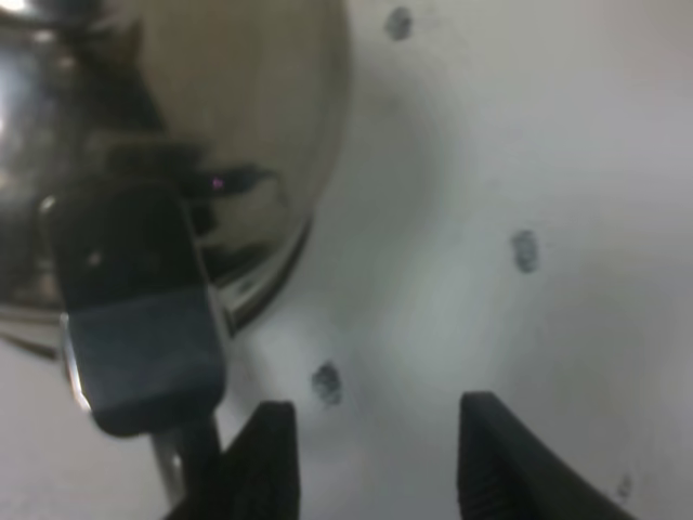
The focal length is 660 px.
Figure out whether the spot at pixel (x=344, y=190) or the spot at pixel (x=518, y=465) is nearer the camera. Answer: The spot at pixel (x=518, y=465).
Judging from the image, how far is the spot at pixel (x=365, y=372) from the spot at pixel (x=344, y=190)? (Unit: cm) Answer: Approximately 5.1 cm.
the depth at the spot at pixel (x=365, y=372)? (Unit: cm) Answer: Approximately 18.1 cm.
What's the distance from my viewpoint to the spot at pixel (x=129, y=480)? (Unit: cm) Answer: Approximately 16.5 cm.
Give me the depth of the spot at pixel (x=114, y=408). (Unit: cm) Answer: Approximately 9.7 cm.
